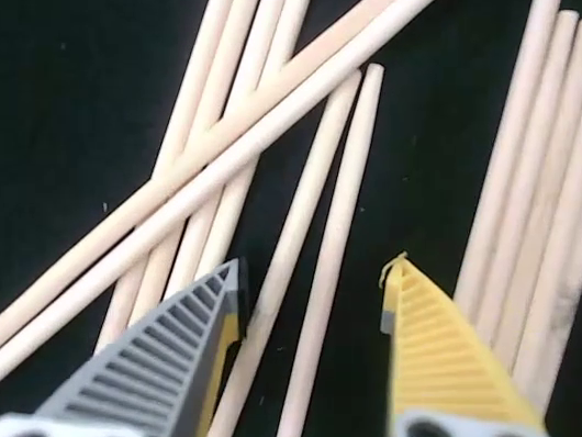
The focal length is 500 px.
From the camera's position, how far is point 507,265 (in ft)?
0.409

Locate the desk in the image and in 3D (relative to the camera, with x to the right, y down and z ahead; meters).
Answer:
(41, 104), at (-0.068, -0.031, 0.132)

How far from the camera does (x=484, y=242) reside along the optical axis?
126mm

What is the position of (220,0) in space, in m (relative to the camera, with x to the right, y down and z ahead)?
(-0.018, -0.056, 0.125)

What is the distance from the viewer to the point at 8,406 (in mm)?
139

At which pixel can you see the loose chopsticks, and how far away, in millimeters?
(283, 116), 123 millimeters

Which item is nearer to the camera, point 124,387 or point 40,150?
point 124,387

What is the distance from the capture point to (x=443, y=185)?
0.419 feet

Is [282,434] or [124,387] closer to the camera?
[124,387]

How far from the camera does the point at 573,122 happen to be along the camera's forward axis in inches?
4.78

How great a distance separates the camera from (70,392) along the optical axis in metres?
0.086

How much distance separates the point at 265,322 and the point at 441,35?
86 millimetres

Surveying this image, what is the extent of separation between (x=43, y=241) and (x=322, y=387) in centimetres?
8.6

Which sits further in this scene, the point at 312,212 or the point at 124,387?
the point at 312,212

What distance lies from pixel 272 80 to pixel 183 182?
35 millimetres

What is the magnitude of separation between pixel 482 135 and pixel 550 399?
6.7 cm

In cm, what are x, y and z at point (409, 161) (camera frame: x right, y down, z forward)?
(3.0, -1.4, 12.7)

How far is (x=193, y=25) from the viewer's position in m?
0.127

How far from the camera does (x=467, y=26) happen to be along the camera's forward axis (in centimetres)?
12.3
